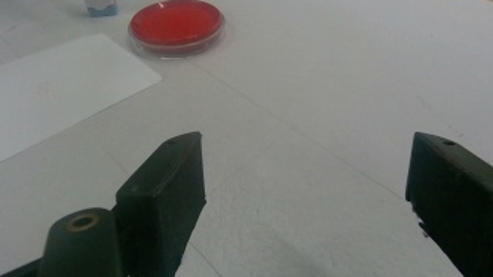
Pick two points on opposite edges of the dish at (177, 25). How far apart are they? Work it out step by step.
Actual span: about 7.4 cm
Opposite edges: (129, 28), (221, 28)
Apparent span = 221 - 129 = 92 px
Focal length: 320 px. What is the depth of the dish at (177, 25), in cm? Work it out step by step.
Depth = focal length * actual span / apparent span = 320 * 7.4 / 92 = 25.7 cm
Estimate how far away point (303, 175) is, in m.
0.180
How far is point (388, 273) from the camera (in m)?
0.143
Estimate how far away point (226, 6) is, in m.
0.321
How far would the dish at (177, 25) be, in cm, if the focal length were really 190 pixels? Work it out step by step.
Depth = focal length * actual span / apparent span = 190 * 7.4 / 92 = 15.3 cm
